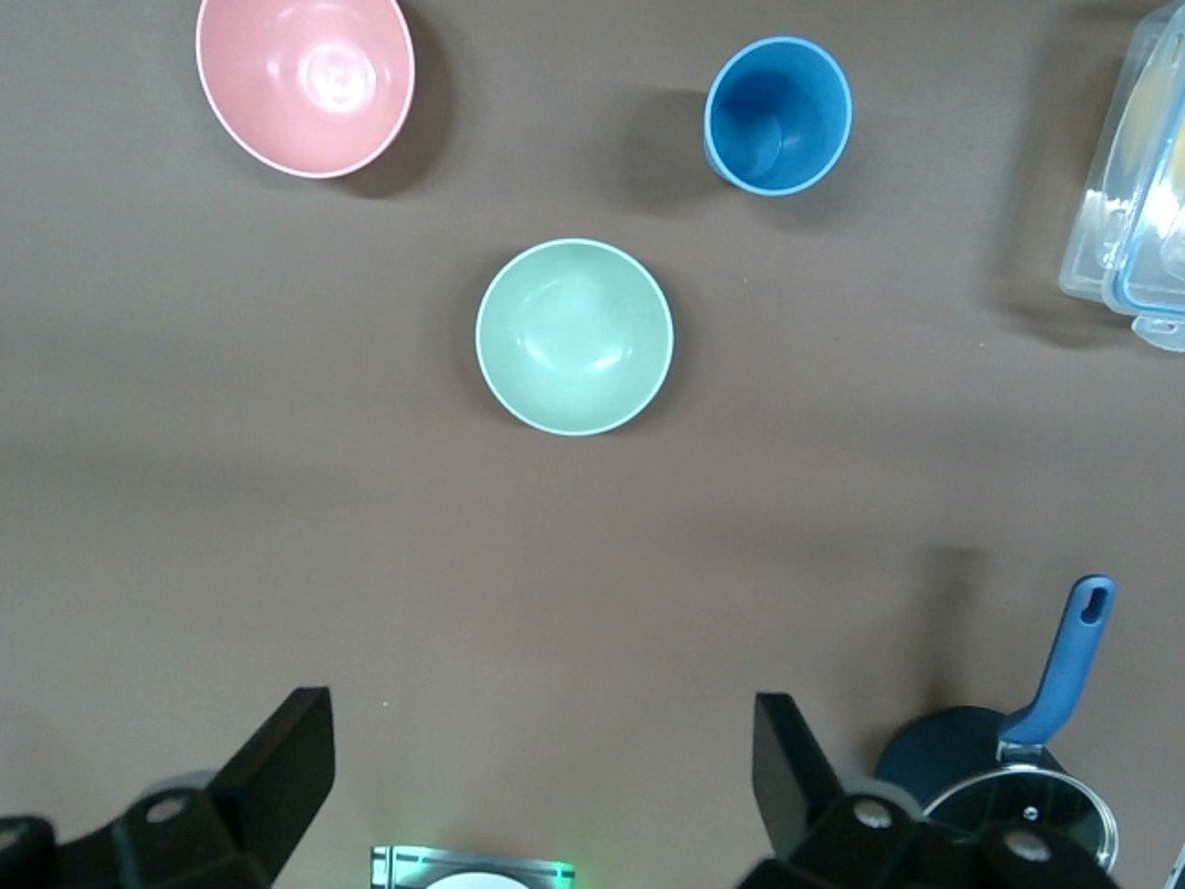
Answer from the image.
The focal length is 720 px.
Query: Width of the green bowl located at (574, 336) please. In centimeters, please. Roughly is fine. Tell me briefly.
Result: 14 centimetres, roughly.
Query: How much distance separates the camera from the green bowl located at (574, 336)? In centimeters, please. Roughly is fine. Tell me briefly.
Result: Depth: 54 centimetres.
